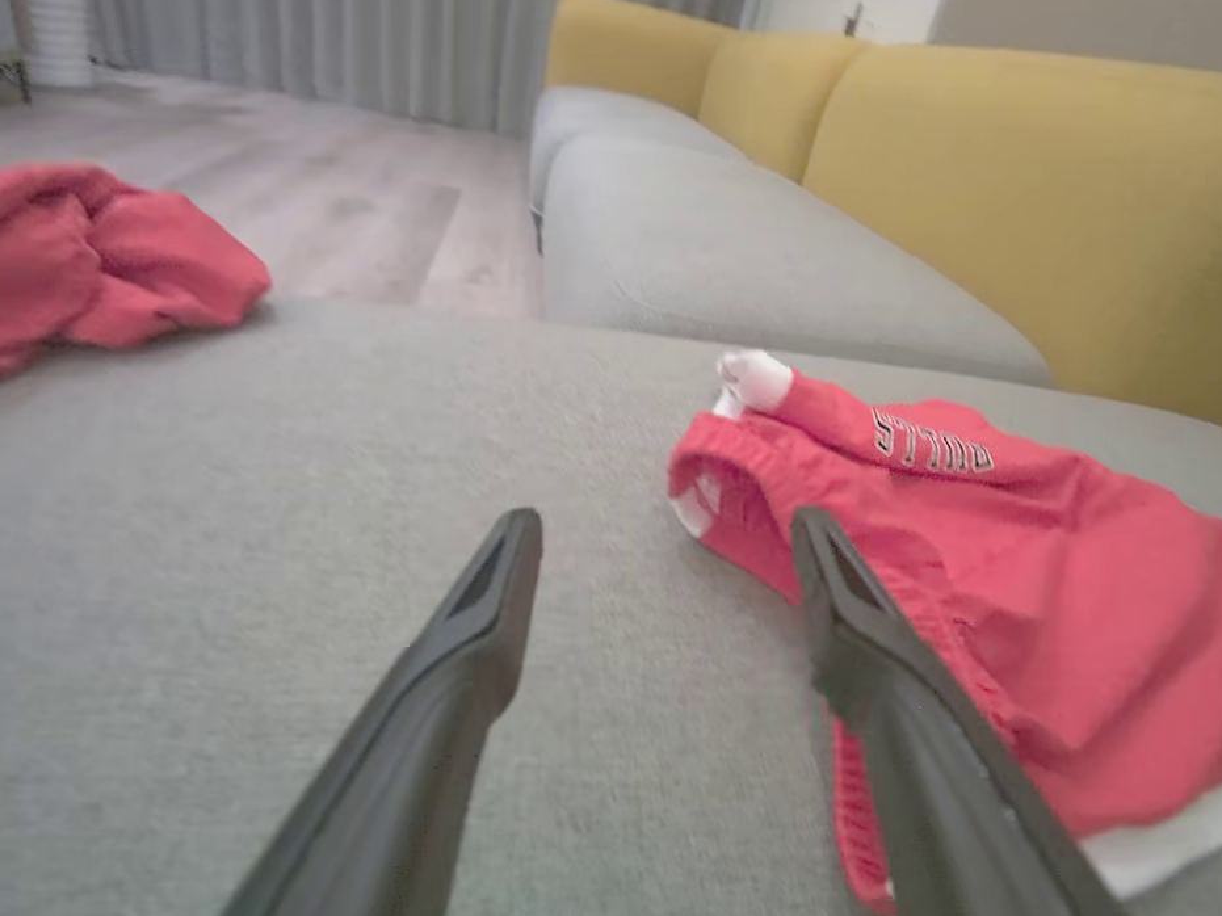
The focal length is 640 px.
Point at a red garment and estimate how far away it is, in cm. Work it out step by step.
Pixel: (11, 259)
Opposite edges: (6, 168), (48, 340)
Apparent size = √((48 − 6)² + (340 − 168)²) = 177 px
Real size ≈ 7.1 cm
Distance from the camera = focal length × real size / apparent size = 640 × 7.1 / 177 = 25.7 cm
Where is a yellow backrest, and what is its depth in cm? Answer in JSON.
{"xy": [1171, 209], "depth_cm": 68.7}
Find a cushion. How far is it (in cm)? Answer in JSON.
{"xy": [698, 252], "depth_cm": 71.9}
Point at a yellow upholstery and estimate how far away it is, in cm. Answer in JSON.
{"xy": [775, 71], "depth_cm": 183.2}
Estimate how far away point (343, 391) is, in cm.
29.8
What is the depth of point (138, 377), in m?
0.279
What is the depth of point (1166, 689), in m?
0.223
